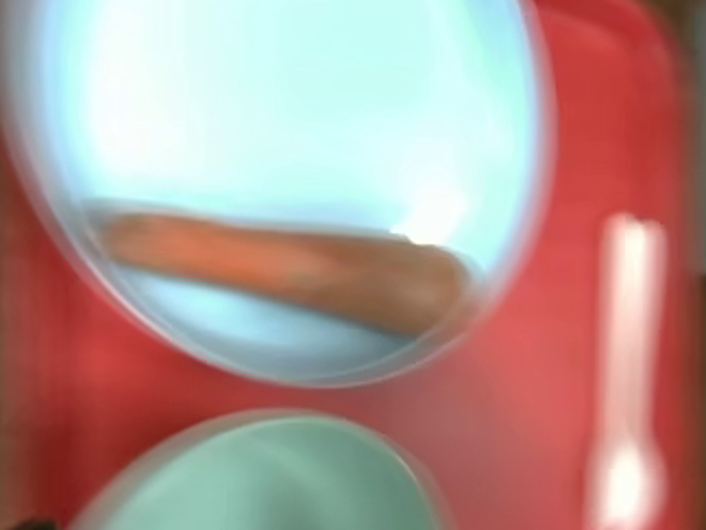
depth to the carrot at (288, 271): 8.6 inches
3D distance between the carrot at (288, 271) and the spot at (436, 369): 3.5 inches
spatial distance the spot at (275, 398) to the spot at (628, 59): 9.7 inches
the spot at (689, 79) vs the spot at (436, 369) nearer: the spot at (436, 369)
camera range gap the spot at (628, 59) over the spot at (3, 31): 5.4 inches
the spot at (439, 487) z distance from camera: 10.9 inches
